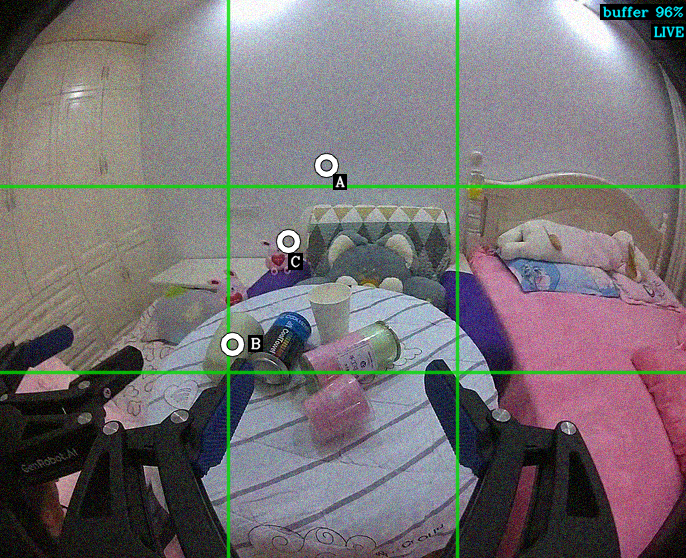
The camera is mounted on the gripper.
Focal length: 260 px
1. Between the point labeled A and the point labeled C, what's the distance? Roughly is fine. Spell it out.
forty-nine centimetres
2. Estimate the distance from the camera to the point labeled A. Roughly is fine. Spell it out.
one hundred twenty-three centimetres
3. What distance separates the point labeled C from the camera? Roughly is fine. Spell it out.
one hundred forty-nine centimetres
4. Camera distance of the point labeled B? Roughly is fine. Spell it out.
thirty-six centimetres
